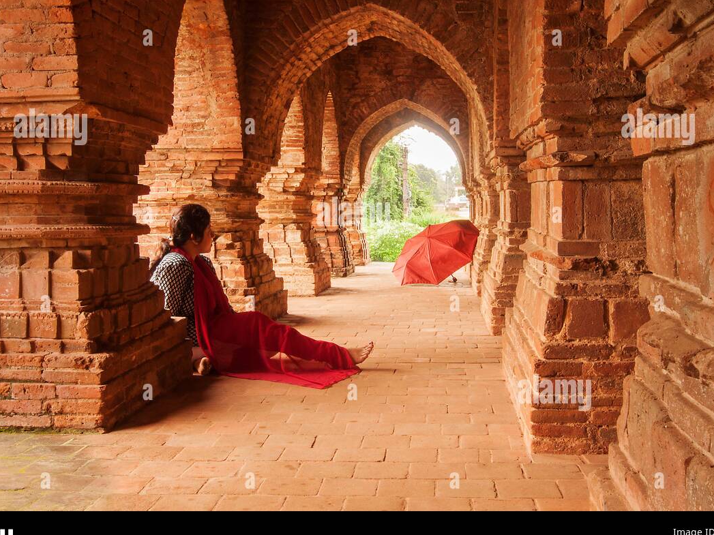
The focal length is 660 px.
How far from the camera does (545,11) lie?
371 centimetres

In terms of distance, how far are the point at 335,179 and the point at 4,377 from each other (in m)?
11.1

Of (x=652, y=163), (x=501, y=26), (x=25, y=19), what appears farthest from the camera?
(x=501, y=26)

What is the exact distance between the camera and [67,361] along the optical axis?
393cm

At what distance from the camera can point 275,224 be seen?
11108 mm

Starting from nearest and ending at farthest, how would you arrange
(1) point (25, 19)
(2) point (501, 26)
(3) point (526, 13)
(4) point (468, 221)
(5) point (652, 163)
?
(5) point (652, 163)
(1) point (25, 19)
(3) point (526, 13)
(2) point (501, 26)
(4) point (468, 221)

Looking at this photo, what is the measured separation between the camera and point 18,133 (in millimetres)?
3930

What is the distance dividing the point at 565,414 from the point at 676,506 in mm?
1761

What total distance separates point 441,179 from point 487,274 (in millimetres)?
55415

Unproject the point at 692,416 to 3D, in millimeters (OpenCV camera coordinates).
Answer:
(900, 400, 1784)

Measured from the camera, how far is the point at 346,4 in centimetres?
800

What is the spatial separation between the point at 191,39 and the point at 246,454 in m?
5.68

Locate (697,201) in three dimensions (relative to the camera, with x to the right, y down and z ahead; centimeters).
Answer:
(97, -19, 187)

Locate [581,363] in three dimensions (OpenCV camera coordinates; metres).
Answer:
(1.21, 0.52, 3.58)

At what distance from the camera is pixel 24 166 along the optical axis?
405cm

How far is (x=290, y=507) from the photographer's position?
2896mm

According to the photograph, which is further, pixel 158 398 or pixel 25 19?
pixel 158 398

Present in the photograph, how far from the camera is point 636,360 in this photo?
2.32 meters

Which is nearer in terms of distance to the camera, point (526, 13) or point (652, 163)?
point (652, 163)

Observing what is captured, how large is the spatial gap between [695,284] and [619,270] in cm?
176

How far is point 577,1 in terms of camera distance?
12.1 ft

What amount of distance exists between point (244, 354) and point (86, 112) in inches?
88.0
